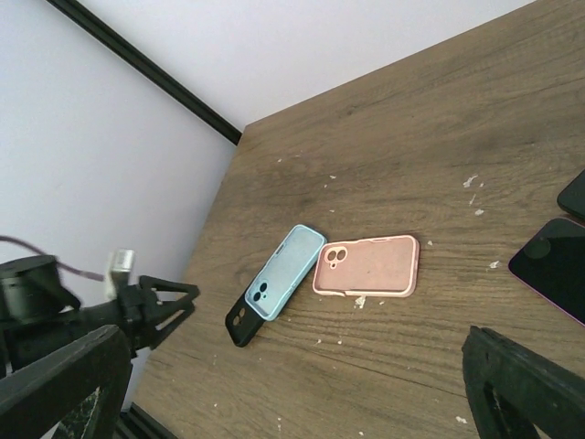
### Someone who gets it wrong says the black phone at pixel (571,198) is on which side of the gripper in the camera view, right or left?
left

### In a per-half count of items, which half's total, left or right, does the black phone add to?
right

